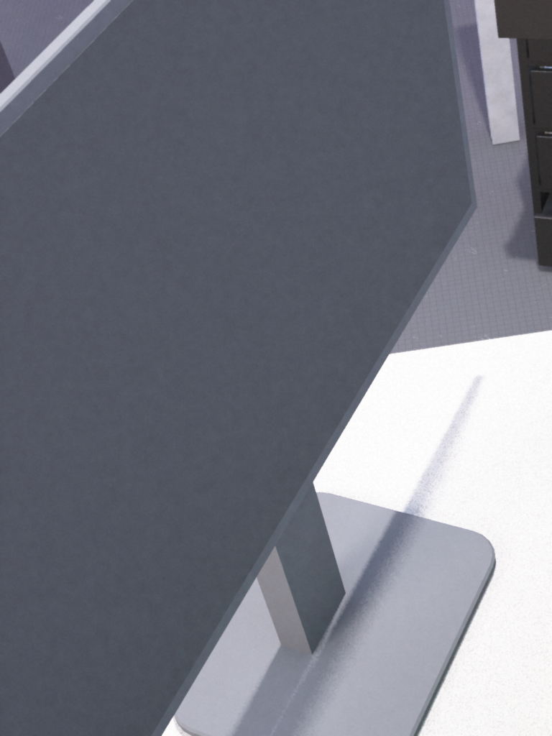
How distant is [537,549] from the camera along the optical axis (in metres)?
0.973

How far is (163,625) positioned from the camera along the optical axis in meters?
0.729

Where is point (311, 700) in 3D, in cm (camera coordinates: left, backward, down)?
(-2.4, -91.1, 22.5)

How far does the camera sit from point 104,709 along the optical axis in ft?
2.271

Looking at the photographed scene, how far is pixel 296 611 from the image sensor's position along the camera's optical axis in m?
0.902

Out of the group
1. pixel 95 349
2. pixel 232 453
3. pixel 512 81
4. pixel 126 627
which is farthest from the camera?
pixel 512 81

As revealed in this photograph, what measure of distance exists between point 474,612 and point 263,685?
0.512 ft

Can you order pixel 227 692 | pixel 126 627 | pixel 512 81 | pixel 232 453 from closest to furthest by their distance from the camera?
pixel 126 627
pixel 232 453
pixel 227 692
pixel 512 81

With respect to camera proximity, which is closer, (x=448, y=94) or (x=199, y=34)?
(x=199, y=34)

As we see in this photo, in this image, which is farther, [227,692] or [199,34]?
[227,692]

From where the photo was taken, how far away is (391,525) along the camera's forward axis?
1.003 m

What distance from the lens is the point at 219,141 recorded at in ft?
2.246

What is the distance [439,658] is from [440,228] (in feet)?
0.991

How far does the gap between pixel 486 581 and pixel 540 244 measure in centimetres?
163.9

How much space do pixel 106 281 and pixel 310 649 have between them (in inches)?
15.84

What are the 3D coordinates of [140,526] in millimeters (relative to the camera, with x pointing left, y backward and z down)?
(69, -689, 81)

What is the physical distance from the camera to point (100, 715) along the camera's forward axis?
690 mm

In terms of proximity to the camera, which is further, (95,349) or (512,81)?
(512,81)

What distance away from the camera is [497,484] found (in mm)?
1023

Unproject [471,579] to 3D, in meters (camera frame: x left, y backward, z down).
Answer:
(-0.139, -0.954, 0.150)

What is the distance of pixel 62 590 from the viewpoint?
63.9cm

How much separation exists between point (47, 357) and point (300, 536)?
332mm

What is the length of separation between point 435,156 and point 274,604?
32.7cm
